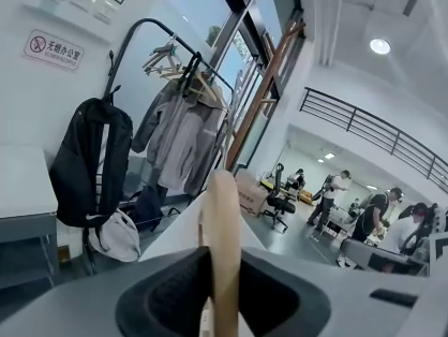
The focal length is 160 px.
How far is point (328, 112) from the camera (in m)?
4.18
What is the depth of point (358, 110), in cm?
374.4
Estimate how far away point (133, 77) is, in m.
0.96
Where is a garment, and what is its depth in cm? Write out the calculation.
Pixel: (178, 128)
Opposite edges: (160, 169), (197, 95)
Apparent size = sqrt((197 - 160)^2 + (169 - 95)^2) = 83 px
Real size ≈ 58.5 cm
Distance = focal length * real size / apparent size = 160 * 58.5 / 83 = 112.8 cm
